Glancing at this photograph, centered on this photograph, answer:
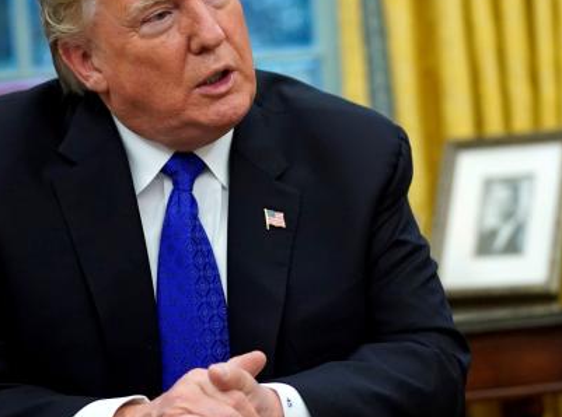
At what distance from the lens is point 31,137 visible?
7.09 feet

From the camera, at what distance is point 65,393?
206 cm

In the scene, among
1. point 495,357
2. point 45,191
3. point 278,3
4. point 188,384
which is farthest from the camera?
point 278,3

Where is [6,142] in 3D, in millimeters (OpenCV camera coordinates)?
(-368, -90, 2148)

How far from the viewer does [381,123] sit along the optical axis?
2220 millimetres

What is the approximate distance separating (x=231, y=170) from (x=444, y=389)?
420 mm

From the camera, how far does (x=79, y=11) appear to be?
7.06 ft

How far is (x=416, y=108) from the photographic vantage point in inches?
146

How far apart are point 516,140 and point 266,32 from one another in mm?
808

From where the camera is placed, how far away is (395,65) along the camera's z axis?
3704mm

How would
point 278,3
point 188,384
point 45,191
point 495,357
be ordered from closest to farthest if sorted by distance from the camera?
point 188,384 < point 45,191 < point 495,357 < point 278,3

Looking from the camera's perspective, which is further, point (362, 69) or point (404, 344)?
point (362, 69)

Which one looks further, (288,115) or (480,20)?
(480,20)

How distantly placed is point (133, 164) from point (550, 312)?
1.37 metres

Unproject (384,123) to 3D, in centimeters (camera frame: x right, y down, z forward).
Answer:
(15, -12, 222)

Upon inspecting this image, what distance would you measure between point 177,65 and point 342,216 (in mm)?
296

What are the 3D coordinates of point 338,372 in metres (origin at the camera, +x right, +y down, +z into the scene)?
(0.07, 0.20, 1.91)

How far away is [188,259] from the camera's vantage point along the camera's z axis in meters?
2.04

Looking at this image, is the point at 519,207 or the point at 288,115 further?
the point at 519,207

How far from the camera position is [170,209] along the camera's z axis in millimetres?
2080

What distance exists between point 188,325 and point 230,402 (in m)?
0.30

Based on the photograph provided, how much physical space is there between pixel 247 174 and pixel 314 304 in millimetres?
204

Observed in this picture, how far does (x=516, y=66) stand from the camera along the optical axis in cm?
370
